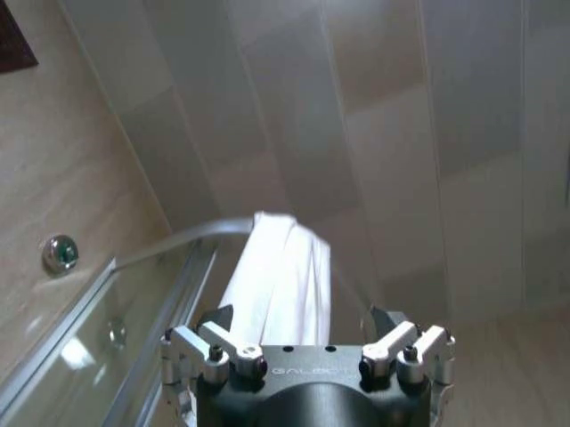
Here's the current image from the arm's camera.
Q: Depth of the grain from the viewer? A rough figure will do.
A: Not in view.
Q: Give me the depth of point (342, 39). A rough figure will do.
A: 0.99 meters.
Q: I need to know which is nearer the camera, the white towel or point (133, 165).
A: The white towel.
